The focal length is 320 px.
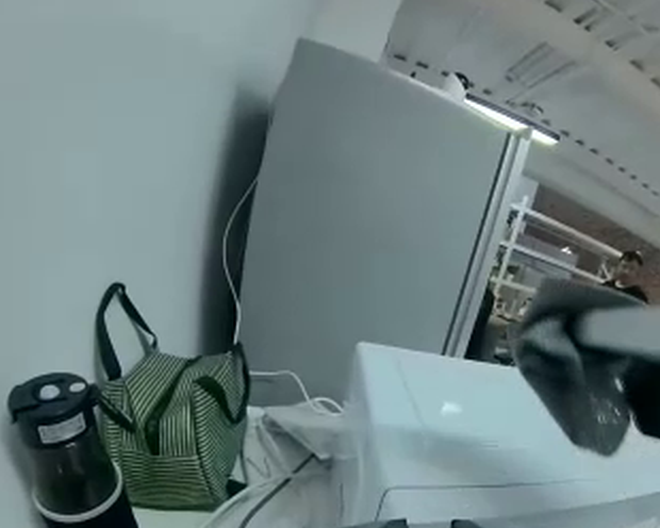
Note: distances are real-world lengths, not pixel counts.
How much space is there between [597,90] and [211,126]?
9.229 feet

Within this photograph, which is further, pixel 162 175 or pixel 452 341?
pixel 452 341

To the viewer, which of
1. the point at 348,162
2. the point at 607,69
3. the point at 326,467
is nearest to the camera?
the point at 326,467

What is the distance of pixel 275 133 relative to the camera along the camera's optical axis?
0.657 m

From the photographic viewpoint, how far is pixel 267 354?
68.8 cm

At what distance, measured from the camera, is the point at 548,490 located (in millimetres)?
154

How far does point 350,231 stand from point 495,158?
0.387 meters

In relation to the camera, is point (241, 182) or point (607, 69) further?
point (607, 69)

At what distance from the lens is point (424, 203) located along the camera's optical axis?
70.1 cm

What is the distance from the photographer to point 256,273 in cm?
67.5

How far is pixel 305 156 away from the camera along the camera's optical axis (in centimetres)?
66.6

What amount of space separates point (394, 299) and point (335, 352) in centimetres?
17.9

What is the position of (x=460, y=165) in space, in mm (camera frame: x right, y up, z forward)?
(281, 236, 700)

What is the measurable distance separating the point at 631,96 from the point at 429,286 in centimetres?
263.7

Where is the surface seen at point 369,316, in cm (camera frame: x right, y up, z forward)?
(8.4, -11.3, 70.9)

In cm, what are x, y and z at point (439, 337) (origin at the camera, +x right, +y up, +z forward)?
(26.0, -17.4, 73.4)

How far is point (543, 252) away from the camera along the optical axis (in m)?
3.220

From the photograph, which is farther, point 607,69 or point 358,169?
point 607,69

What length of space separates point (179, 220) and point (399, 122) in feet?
1.509

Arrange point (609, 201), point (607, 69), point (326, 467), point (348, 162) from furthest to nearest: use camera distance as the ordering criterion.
1. point (609, 201)
2. point (607, 69)
3. point (348, 162)
4. point (326, 467)

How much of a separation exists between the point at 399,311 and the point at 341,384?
21.4 centimetres

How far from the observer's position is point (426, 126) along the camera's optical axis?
68.5 centimetres

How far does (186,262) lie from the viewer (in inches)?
25.11
